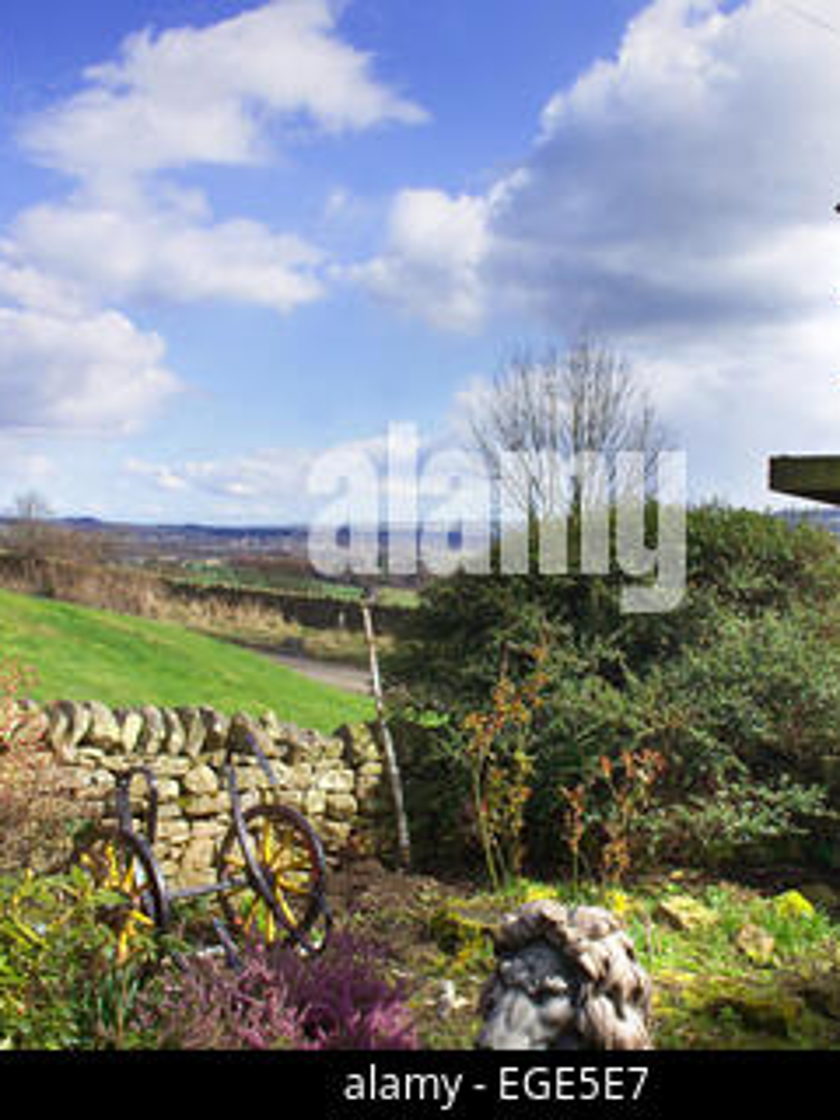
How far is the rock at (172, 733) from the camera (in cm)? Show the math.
Endpoints: (173, 706), (175, 754)
Physical size ≈ 29.5 cm
Size in pixels = √((175 − 173)² + (754 − 706)²) = 48 px
Focal length ≈ 1150 px
Depth = focal length × physical size ÷ size in pixels = 1150 × 29.5 ÷ 48 = 706.8 cm
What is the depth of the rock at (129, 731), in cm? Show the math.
Endpoints: (129, 708), (130, 753)
Physical size ≈ 26.7 cm
Size in pixels = √((130 − 129)² + (753 − 708)²) = 45 px
Depth = focal length × physical size ÷ size in pixels = 1150 × 26.7 ÷ 45 = 682.3 cm
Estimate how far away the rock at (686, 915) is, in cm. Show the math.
Endpoints: (659, 900), (711, 926)
Physical size ≈ 31.7 cm
Size in pixels = √((711 − 659)² + (926 − 900)²) = 58 px
Depth = focal length × physical size ÷ size in pixels = 1150 × 31.7 ÷ 58 = 628.5 cm
